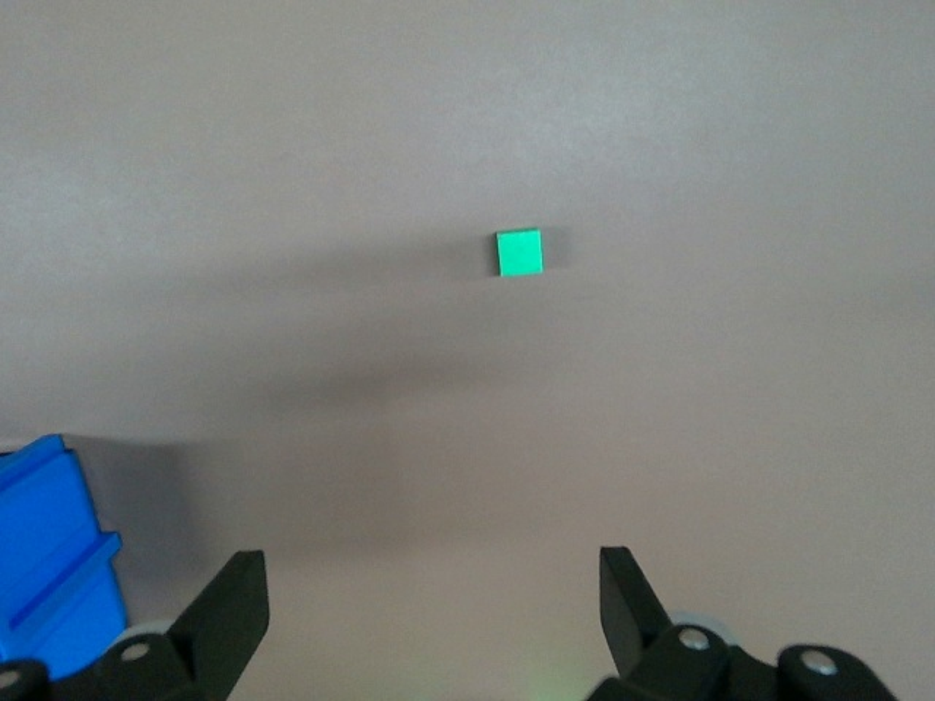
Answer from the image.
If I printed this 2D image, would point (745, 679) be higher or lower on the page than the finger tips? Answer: lower
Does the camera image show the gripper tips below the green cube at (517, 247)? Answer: yes
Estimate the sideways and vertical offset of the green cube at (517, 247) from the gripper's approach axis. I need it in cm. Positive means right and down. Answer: +5.2, -11.0
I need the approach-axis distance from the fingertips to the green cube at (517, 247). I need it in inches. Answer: 12.4
